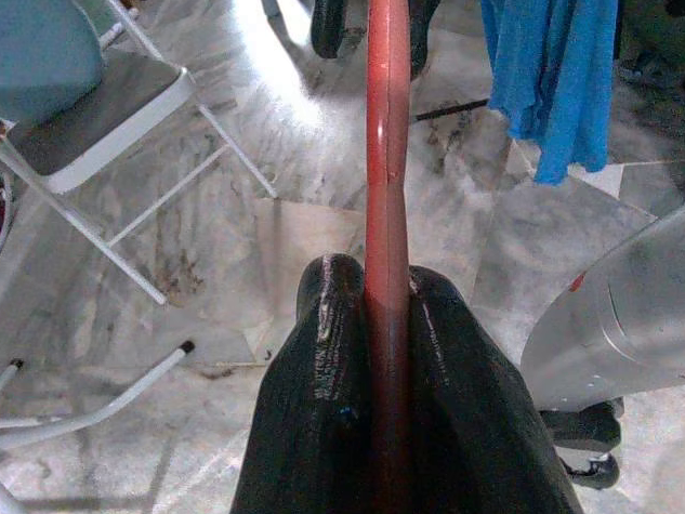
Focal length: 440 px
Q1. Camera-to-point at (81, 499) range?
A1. Approx. 0.857 m.

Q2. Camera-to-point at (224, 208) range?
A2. Approx. 1.218 m.

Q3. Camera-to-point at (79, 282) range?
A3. Approx. 1.204 m.

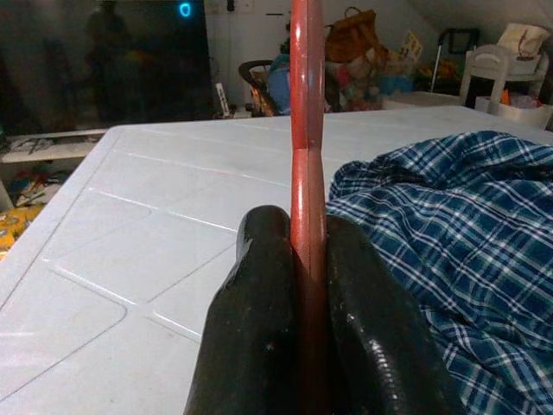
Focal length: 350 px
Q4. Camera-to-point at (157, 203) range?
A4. Approx. 0.387 m.

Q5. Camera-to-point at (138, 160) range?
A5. Approx. 0.514 m.

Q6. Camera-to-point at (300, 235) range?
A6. Approx. 0.078 m.

